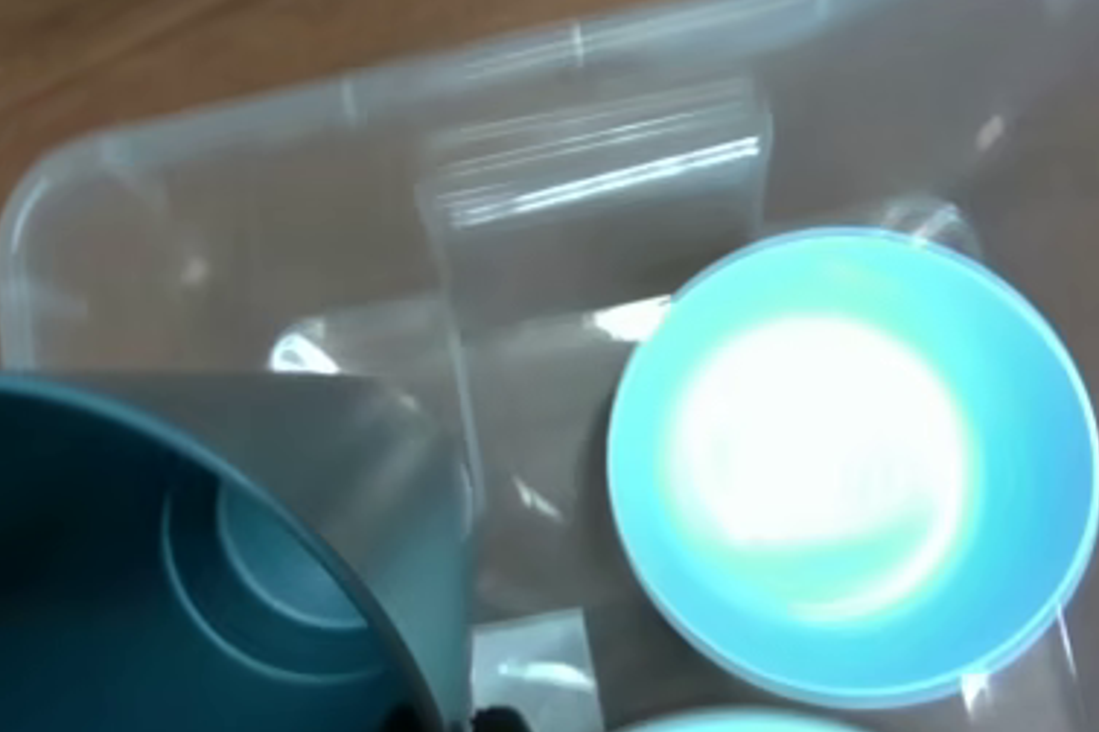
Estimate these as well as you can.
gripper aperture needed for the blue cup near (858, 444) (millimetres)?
120 millimetres
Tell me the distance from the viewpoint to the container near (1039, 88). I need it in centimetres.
22.8 centimetres
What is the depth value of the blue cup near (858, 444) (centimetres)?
26.1 centimetres
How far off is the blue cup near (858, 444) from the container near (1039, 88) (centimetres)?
9.9 centimetres
